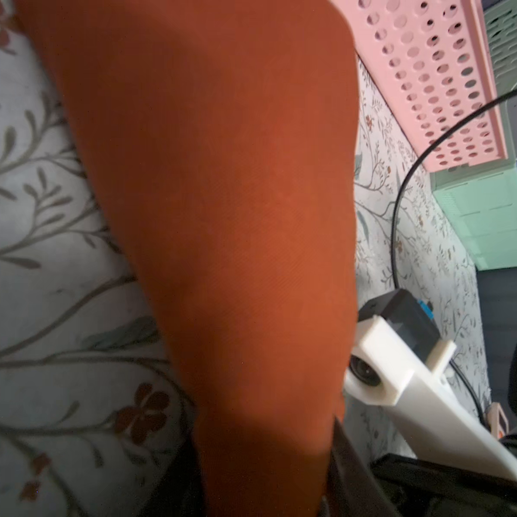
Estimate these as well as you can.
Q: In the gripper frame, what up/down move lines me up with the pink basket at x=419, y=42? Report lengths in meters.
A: Up 0.128 m.
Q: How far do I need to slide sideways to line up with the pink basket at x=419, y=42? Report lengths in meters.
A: Right 0.128 m.
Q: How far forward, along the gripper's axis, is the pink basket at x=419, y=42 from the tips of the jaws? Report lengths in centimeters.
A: 22.2 cm.
